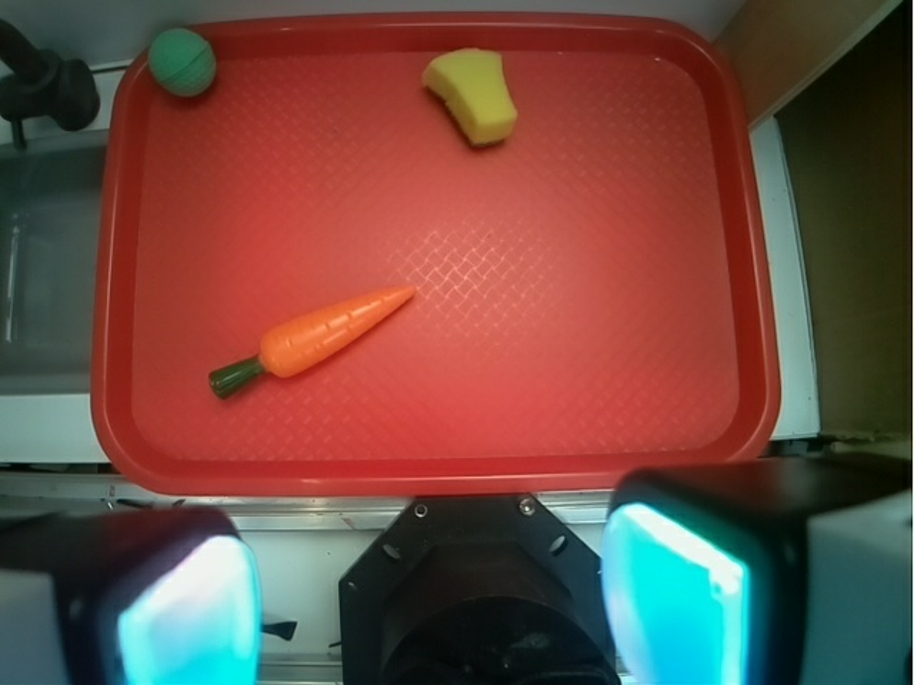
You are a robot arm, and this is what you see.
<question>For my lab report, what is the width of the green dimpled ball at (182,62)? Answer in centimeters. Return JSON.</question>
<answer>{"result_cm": 4.3}</answer>
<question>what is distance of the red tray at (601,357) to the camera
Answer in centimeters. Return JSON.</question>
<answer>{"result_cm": 29.5}</answer>
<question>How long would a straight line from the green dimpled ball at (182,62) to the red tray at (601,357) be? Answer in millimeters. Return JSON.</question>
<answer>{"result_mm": 321}</answer>
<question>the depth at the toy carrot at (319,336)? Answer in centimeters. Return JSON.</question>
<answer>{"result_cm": 27.4}</answer>
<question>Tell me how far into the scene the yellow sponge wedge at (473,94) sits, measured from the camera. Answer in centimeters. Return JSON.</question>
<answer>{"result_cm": 28.6}</answer>
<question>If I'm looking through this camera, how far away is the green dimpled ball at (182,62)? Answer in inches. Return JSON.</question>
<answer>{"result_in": 10.9}</answer>
